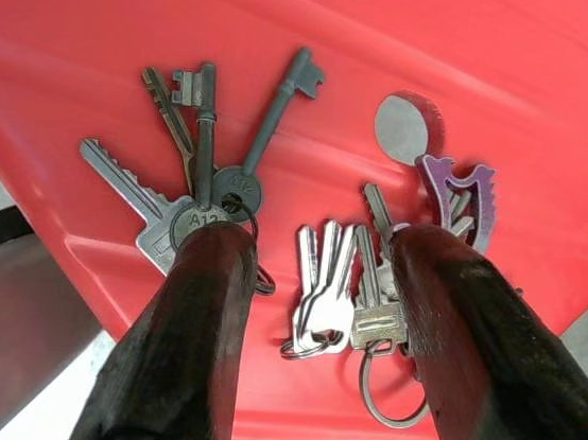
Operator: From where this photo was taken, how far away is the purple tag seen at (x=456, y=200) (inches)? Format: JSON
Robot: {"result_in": 6.5}
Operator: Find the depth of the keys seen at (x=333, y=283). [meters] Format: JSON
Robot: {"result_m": 0.149}
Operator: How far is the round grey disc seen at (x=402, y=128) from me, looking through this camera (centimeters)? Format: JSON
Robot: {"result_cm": 15.8}
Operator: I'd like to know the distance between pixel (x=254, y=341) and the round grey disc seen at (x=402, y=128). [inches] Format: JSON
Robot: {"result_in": 3.7}
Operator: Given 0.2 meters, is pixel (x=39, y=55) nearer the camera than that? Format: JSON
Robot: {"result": true}
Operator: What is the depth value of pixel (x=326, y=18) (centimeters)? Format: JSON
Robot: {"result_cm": 14.5}
